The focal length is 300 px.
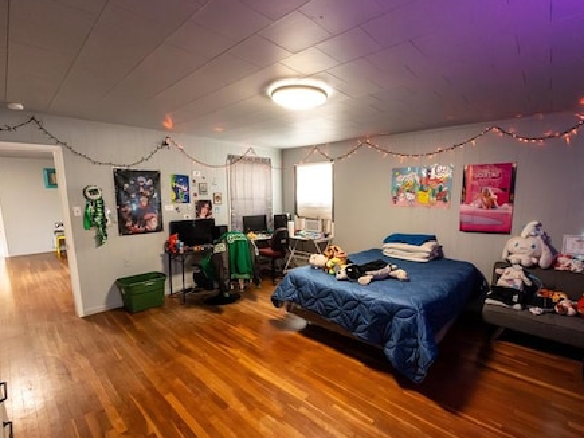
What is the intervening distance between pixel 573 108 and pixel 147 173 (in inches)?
191

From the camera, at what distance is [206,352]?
2.78 meters

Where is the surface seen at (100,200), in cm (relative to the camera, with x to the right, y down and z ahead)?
(-230, -19, 376)

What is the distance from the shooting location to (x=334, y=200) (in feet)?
16.4

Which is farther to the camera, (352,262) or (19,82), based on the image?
(352,262)

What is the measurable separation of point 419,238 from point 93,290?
4.18 metres

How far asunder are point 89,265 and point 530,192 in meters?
5.16

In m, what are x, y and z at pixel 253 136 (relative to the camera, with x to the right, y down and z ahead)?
(-0.54, -1.19, 4.54)

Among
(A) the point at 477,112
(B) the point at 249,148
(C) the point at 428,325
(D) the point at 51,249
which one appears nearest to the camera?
(C) the point at 428,325

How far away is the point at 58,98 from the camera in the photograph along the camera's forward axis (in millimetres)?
2857

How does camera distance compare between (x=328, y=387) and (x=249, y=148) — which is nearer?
(x=328, y=387)

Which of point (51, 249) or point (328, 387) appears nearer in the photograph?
point (328, 387)

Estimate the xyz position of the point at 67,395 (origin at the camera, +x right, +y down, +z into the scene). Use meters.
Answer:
(-1.67, 1.34, 2.26)

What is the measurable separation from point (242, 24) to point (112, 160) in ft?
9.88

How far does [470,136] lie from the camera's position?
11.6 feet

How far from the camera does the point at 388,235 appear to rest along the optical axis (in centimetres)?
432

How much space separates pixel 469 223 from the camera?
357 centimetres

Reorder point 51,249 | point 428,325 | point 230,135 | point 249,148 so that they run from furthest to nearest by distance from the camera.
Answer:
point 51,249 → point 249,148 → point 230,135 → point 428,325

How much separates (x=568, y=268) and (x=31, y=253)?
1003 cm

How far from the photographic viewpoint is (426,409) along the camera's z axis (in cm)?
197

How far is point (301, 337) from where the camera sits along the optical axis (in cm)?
302

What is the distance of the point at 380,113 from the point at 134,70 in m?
2.25

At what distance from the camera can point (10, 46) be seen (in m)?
1.87
